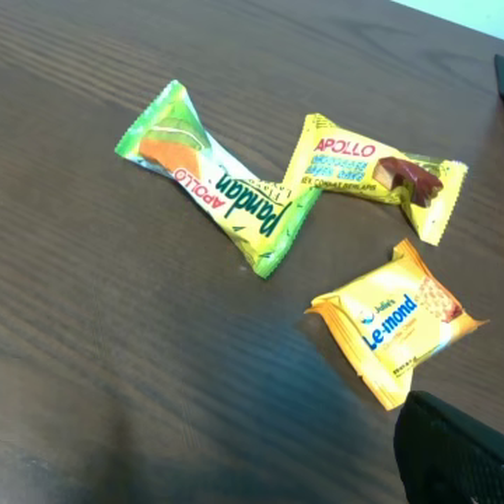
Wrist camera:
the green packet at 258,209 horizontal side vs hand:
right
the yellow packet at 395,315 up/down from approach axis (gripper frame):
down: 0.05 m
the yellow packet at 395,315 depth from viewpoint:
0.22 m
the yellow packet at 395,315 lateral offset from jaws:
right: 0.10 m
